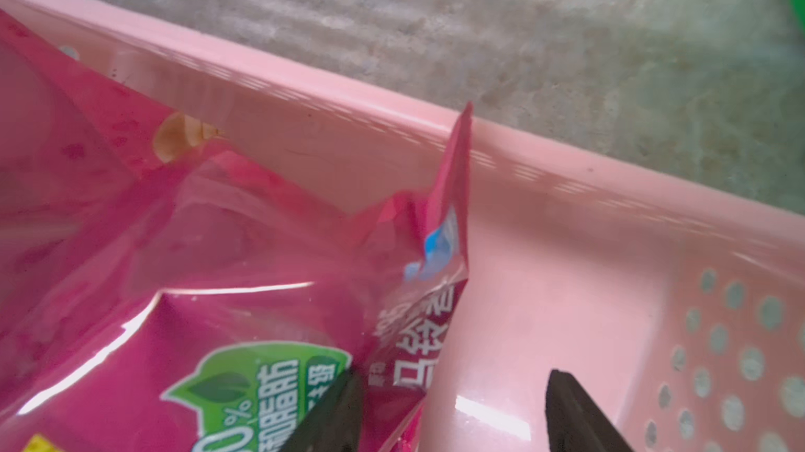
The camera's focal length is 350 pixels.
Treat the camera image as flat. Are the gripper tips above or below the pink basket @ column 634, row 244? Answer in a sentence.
The gripper tips appear below the pink basket @ column 634, row 244 in the camera image.

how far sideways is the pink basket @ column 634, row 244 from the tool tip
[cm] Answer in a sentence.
Lining my fingers up with the pink basket @ column 634, row 244 takes a sideways move of 7.8 cm right.

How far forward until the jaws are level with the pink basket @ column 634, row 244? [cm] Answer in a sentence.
The approach-axis offset between the TCP and the pink basket @ column 634, row 244 is 6.6 cm.

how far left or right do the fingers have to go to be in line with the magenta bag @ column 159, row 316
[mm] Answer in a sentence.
Relative to the jaws, the side-to-side position of the magenta bag @ column 159, row 316 is 59 mm left.

